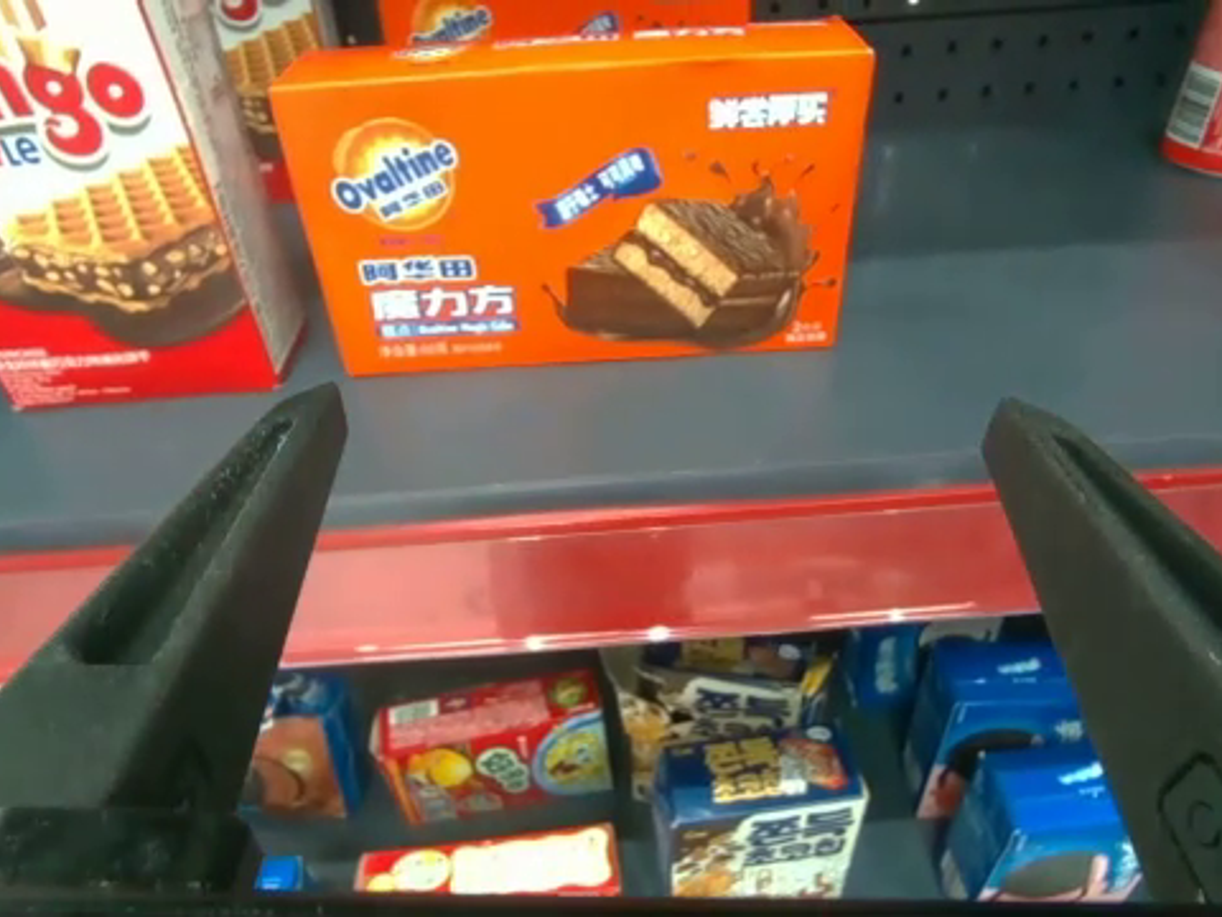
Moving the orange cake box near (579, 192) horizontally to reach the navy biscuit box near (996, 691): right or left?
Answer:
Right.
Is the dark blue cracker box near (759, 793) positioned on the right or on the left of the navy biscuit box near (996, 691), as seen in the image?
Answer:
Left.
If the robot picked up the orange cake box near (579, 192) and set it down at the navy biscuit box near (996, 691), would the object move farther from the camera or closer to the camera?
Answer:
Farther.
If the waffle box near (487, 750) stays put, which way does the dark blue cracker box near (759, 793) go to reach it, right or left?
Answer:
Left.
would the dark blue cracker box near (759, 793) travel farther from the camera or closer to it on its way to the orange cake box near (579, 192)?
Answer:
Closer.
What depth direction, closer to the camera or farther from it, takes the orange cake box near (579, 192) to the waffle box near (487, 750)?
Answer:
Farther.
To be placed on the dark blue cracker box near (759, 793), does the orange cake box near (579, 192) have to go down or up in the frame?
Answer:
Down.
